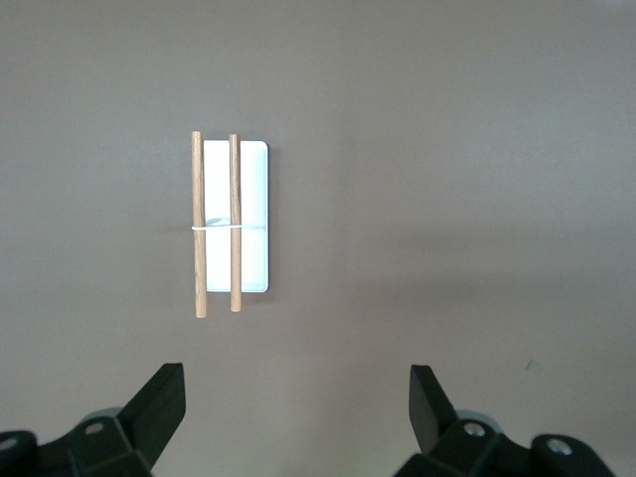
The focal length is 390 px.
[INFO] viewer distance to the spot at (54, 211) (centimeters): 62.4
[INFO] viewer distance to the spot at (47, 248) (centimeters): 63.3
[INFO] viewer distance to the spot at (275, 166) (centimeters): 61.4
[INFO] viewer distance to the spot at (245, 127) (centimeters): 60.5
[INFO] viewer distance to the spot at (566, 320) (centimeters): 65.0
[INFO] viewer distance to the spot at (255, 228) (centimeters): 62.1
